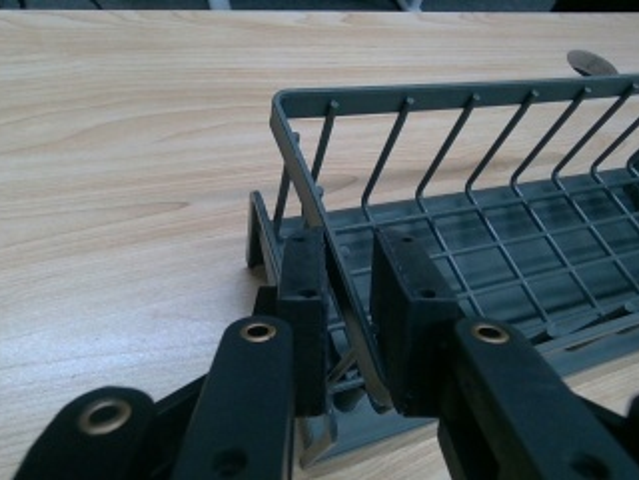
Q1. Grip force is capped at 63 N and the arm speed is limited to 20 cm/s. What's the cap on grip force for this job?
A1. 63 N

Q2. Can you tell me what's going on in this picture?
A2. A black two-fingered gripper is positioned around the end of a dark wire rack with a tray beneath it, on a light wooden table.

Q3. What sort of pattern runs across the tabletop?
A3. Wood grain

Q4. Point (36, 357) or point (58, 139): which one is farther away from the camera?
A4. Point (58, 139).

